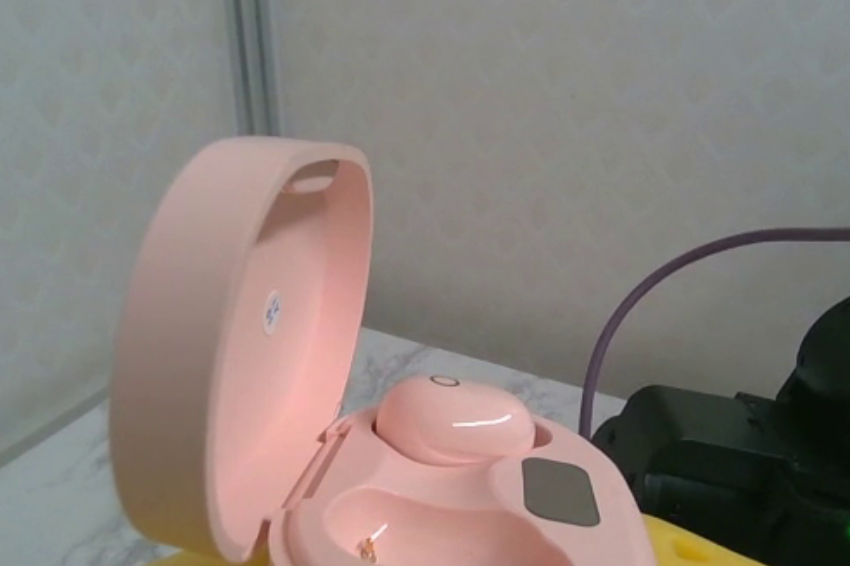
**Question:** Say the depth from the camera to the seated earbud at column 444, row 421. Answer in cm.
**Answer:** Approximately 8.5 centimetres.

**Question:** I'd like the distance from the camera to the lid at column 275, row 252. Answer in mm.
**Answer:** Estimated at 79 millimetres.

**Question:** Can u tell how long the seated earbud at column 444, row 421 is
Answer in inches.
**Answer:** About 0.8 inches.

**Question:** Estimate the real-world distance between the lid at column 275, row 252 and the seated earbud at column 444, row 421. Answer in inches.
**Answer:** About 1.1 inches apart.

